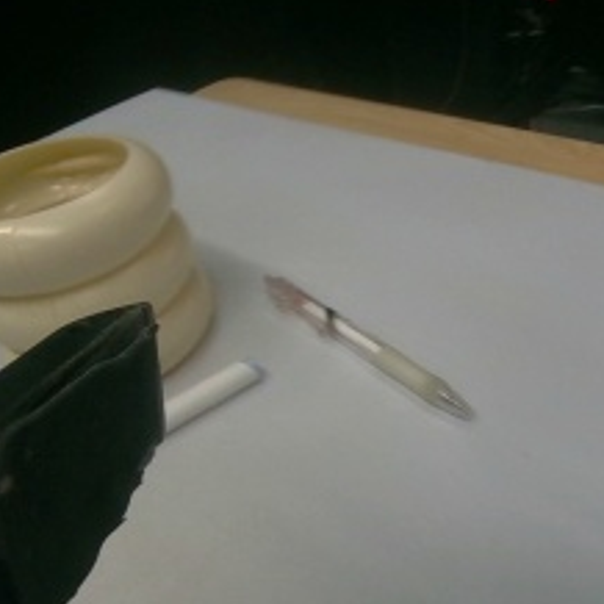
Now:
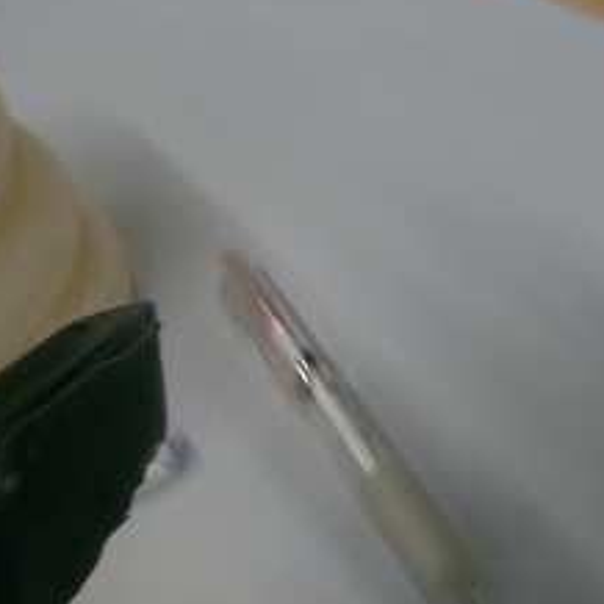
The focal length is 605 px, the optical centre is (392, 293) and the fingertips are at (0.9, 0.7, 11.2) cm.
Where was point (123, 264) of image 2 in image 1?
[209, 295]
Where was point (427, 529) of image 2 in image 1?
[413, 368]
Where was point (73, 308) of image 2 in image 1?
[175, 311]
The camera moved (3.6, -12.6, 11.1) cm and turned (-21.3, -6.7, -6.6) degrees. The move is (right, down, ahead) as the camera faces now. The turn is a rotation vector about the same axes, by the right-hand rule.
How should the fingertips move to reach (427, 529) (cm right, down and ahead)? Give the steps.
In image 1: (413, 368)
Lens distortion: small
Corrected for the turn = (413, 368) rotated by (21.3, 6.7, 6.6) degrees = (491, 146)
Disparity in y = 146 − 529 = -383 px
Pixels from centre = 146 − 293 = -147 px
Depth = (focal length × move down − pixels from centre × move ahead) ÷ disparity = (605 × (-12.6) − (-147) × 11.1) ÷ (-383) = (-7623 − (-1631.7)) ÷ (-383) = -5991.3 ÷ (-383) = 15.6 cm
Right of the camera = (x − centre x) × depth ÷ focal length = (427 − 392) × 15.6 ÷ 605 = 0.9 cm
Down from the camera = (y − centre y) × depth ÷ focal length = (529 − 293) × 15.6 ÷ 605 = 6.1 cm
From the fingertips = (right, down, depth) − fingertips = (0.9, 6.1, 15.6) − (0.9, 0.7, 11.2) = (0.0, 5.4, 4.4) cm
Would closing now pinch that exact spot? no
